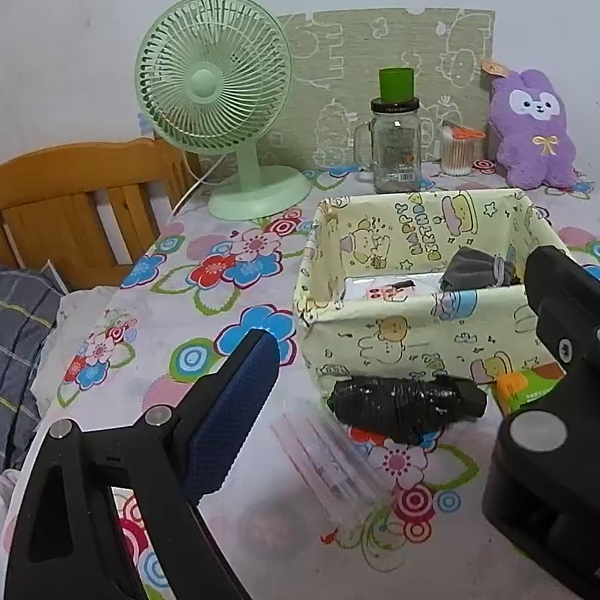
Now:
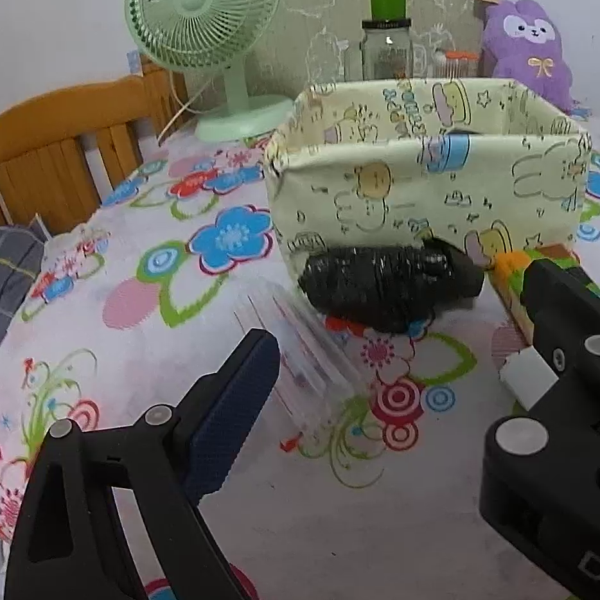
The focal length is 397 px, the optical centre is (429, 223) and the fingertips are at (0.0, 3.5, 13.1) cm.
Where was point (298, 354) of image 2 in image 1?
[331, 468]
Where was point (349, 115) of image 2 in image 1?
[363, 226]
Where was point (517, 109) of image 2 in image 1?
[521, 222]
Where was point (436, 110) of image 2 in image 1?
[445, 221]
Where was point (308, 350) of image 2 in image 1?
[339, 465]
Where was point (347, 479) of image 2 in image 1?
[377, 565]
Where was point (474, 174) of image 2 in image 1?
[480, 320]
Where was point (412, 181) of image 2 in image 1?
[426, 327]
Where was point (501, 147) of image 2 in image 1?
[504, 299]
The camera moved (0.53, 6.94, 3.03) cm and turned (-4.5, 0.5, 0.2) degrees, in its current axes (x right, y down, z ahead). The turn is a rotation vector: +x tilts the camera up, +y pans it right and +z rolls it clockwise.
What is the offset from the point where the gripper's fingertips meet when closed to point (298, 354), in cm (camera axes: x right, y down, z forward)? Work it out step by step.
Same point in image 1: (331, 468)
Lens distortion: too large to triangulate
Depth ≈ 18.4 cm
Right of the camera ≈ -6.6 cm
Down from the camera ≈ 6.6 cm
From the fingertips = (right, down, depth) - fingertips = (-6.6, 6.6, 18.4) - (0.0, 3.5, 13.1) = (-6.6, 3.1, 5.3) cm
If I closed now, would that point be between the fingertips? no
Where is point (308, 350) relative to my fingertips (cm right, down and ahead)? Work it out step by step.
Same point in image 1: (339, 465)
Lens distortion: too large to triangulate
Depth ≈ 18.6 cm
Right of the camera ≈ -6.1 cm
Down from the camera ≈ 6.4 cm
From the fingertips = (right, down, depth) - fingertips = (-6.1, 6.4, 18.6) - (0.0, 3.5, 13.1) = (-6.1, 2.9, 5.5) cm
If I closed now, would that point be between the fingertips? no
